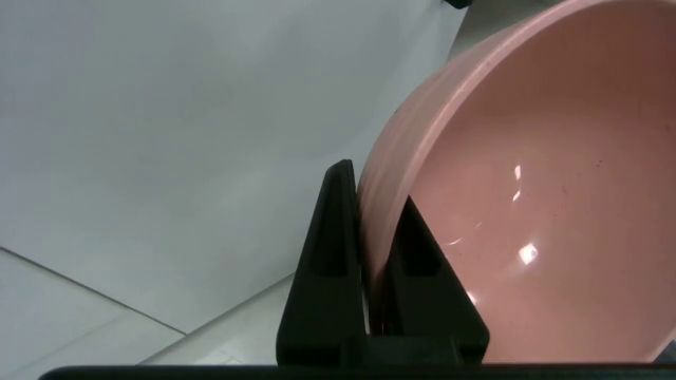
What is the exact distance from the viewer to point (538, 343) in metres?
0.163

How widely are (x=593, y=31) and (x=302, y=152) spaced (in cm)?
23.2

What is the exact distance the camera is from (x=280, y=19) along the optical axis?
200 mm

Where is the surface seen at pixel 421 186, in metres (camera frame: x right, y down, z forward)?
(0.036, -0.004, 0.150)

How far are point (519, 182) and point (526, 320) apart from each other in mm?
67

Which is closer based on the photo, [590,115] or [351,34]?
[590,115]

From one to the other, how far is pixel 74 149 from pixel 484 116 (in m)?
0.204

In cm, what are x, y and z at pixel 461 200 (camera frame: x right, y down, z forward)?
(5.6, 0.3, 16.1)

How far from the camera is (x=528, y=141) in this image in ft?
0.515

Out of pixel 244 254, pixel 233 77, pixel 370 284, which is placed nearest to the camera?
pixel 370 284

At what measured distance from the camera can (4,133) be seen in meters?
0.156

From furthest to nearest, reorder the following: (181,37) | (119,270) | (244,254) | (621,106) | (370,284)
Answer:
(244,254) → (119,270) → (181,37) → (621,106) → (370,284)

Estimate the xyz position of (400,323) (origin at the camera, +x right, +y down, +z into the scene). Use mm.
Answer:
(13, 27, 71)

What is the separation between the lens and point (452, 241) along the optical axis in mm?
164

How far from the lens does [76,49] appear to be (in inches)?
5.84

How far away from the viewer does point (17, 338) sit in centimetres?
26.6

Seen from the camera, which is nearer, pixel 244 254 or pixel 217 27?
pixel 217 27

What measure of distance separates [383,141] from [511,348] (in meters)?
0.122

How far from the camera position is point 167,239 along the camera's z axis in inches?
11.24

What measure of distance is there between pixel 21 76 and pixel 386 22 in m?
0.216

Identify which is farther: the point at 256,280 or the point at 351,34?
the point at 256,280

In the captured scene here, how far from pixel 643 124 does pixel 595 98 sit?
0.024m

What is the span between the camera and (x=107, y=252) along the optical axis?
0.836ft
